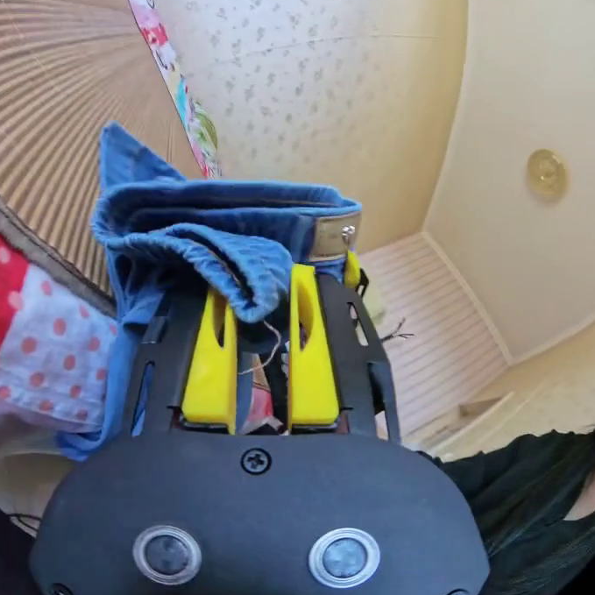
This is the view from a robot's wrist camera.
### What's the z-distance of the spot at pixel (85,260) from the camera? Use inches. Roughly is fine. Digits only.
4

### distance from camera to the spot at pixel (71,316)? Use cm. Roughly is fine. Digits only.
7

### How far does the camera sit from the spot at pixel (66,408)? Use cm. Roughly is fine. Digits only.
6

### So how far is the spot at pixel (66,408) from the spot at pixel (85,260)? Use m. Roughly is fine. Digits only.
0.07

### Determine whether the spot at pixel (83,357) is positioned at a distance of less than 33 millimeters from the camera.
no

